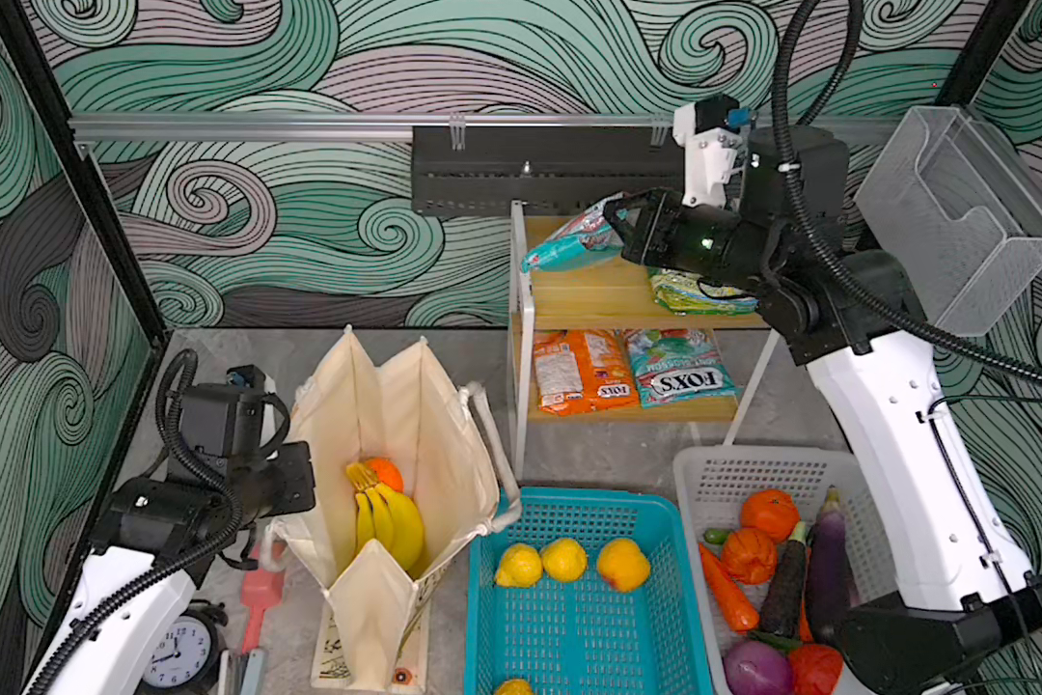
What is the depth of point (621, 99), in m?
0.958
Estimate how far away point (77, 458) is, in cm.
103.4
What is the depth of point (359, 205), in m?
1.091
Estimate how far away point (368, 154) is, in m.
1.027
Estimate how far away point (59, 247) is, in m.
0.988
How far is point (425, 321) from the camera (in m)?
1.269
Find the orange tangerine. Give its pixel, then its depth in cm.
(384, 470), 98.2 cm
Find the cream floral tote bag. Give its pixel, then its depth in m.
(408, 461), 1.043 m
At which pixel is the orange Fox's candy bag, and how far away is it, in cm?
(575, 372), 93.6 cm
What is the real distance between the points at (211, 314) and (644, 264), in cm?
88.8
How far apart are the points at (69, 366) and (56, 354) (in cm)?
4.2
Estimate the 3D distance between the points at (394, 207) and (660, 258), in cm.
56.5
